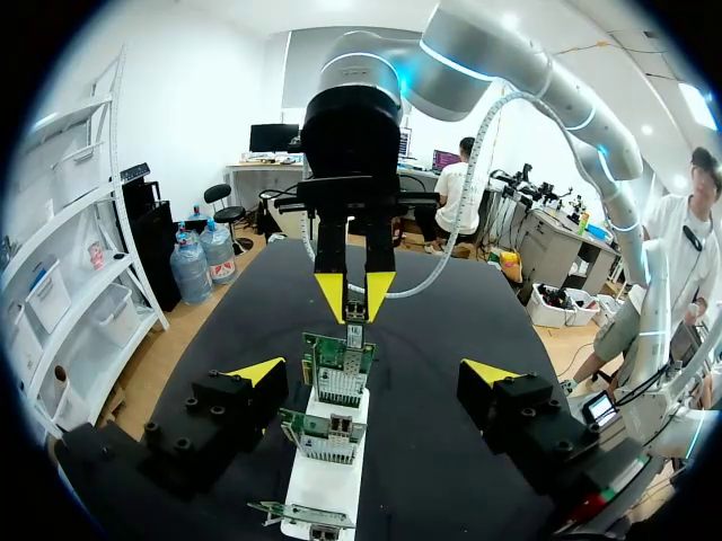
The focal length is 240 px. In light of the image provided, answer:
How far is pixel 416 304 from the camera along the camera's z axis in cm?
48.0

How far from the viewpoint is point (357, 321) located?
191 millimetres

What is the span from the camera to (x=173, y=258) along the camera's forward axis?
1172mm

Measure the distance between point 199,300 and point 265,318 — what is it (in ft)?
4.671

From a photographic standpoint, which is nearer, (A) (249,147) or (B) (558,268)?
(B) (558,268)

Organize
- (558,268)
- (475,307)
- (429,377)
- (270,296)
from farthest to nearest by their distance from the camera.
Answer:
(558,268), (475,307), (270,296), (429,377)

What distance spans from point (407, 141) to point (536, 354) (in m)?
2.551

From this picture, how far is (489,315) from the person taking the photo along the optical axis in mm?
473

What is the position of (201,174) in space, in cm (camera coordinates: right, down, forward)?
(-168.4, -100.4, 173.9)

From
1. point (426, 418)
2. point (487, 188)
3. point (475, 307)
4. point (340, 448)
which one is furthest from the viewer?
point (487, 188)

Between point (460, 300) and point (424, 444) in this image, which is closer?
point (424, 444)

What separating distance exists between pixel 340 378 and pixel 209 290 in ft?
5.459

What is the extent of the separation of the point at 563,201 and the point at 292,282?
3.158 m

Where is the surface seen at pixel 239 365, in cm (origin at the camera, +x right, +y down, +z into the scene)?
(-20.4, 13.9, 30.7)

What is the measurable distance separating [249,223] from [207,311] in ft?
5.098

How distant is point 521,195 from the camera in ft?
5.836

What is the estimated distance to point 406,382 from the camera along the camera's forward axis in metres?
0.327

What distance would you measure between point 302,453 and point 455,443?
0.193 metres

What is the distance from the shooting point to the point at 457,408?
0.953 feet

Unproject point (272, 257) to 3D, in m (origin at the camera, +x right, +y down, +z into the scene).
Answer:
(-0.255, -0.047, 0.570)

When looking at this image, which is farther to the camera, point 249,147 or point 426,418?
point 249,147

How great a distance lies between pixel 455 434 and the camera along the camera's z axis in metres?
0.255

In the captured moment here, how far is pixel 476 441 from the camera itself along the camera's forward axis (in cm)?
24.4
